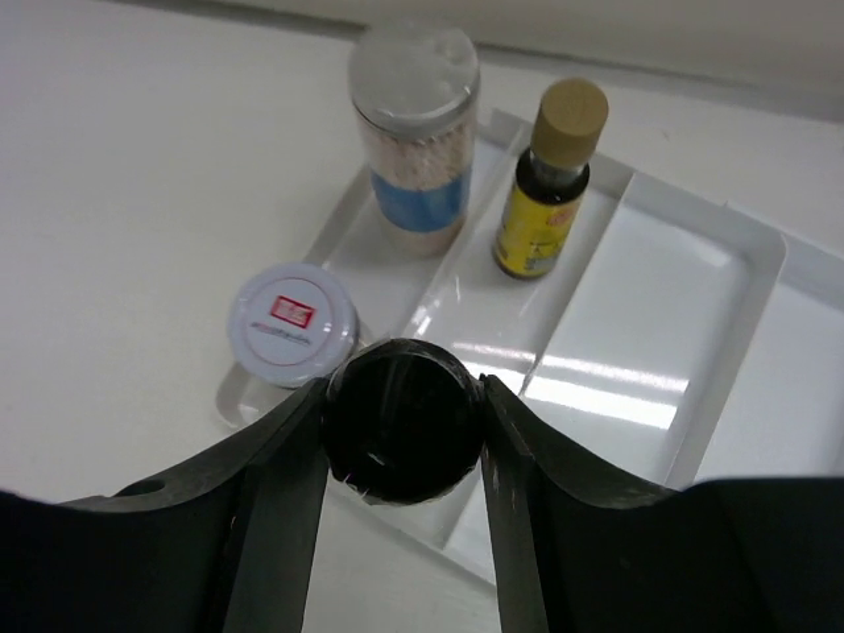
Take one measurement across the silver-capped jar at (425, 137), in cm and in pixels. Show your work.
Physical size ~ 5.2 cm
Edges: (363, 137), (474, 137)
Size in pixels = 474 - 363 = 111 px
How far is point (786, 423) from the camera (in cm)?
31.9
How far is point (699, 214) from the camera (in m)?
0.338
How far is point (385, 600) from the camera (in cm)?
30.3
